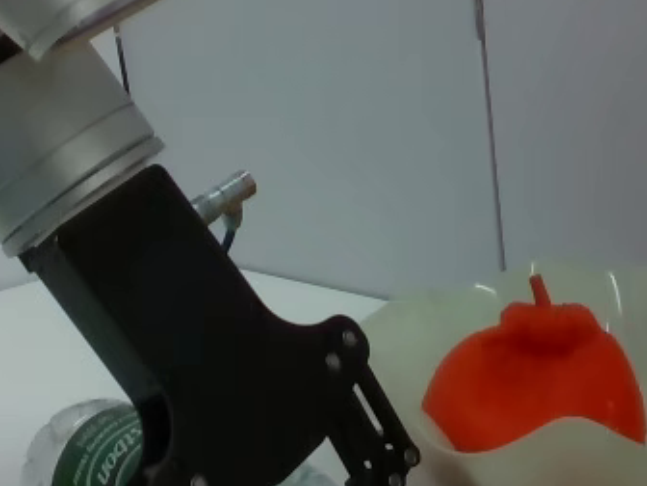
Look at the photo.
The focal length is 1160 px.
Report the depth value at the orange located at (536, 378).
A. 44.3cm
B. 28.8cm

A.

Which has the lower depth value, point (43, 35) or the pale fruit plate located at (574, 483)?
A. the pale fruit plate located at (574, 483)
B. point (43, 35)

B.

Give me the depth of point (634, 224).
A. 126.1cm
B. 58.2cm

B.

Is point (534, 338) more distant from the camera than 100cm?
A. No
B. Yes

A.

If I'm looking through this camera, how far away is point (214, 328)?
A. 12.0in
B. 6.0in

A.

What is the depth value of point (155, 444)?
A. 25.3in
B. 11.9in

B.

